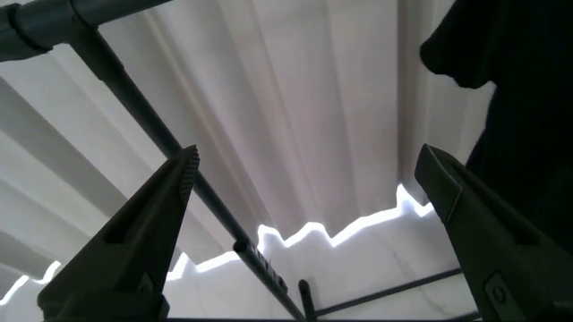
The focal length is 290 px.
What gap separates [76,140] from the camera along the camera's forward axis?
0.775 metres

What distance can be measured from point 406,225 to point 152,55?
1.035 meters

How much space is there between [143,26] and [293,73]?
1.145ft

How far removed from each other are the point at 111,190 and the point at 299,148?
63.4cm

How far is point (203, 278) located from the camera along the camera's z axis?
1.166m

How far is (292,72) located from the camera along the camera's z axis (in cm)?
73.5

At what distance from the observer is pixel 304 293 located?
105.0 centimetres

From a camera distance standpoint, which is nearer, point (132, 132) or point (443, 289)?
point (132, 132)

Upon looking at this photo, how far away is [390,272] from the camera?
1.050m

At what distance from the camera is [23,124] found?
2.328 feet

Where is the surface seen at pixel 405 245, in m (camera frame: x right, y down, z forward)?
(0.462, 0.314, 1.093)

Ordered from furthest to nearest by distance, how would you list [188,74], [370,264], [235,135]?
[370,264], [235,135], [188,74]

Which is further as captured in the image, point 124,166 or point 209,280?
point 209,280

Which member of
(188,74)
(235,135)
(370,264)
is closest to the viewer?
(188,74)

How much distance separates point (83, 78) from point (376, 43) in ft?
2.252

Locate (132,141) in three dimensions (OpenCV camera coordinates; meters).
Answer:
(-0.418, -0.058, 0.805)

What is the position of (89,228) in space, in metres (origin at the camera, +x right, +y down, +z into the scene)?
(-0.734, 0.251, 1.097)

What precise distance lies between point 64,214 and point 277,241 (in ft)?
2.550

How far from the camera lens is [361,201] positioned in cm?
117.4

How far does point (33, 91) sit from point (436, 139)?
1.141m

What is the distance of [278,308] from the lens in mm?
1045

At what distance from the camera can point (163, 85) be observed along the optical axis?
0.702 meters

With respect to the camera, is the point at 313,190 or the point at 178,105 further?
the point at 313,190
